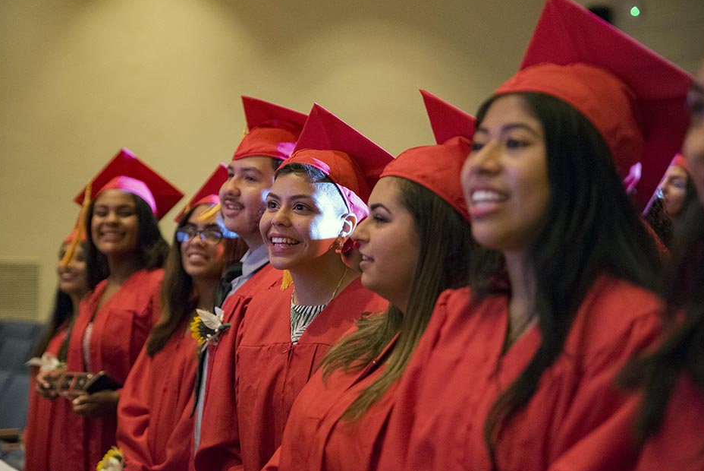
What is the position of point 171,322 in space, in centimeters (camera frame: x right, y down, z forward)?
(-78, 37, 340)

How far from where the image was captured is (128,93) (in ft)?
21.5

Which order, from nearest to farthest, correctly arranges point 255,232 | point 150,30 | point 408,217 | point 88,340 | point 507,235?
point 507,235 → point 408,217 → point 255,232 → point 88,340 → point 150,30

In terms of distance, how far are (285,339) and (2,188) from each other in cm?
561

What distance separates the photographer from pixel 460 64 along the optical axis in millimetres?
5293

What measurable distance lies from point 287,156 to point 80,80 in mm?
4434

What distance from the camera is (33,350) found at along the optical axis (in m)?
5.70

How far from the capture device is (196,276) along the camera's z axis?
3424 millimetres

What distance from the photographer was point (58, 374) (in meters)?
3.81

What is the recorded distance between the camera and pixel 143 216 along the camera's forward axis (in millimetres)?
4033

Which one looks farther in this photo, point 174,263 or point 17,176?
point 17,176

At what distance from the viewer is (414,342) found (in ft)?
5.93

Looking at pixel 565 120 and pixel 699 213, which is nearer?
pixel 699 213

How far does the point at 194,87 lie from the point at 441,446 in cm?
533

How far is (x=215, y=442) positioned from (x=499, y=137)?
1.60 metres

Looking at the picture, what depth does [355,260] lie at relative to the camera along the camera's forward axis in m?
2.45

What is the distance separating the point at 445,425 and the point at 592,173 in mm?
499

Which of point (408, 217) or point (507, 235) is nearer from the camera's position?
point (507, 235)

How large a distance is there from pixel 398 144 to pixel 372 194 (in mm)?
3408

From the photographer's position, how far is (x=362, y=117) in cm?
552

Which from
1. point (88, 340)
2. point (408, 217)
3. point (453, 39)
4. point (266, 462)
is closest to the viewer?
point (408, 217)

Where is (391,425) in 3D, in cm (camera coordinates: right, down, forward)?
(8, 38, 157)

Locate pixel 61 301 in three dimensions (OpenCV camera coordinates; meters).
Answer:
(-1.70, 0.38, 4.62)
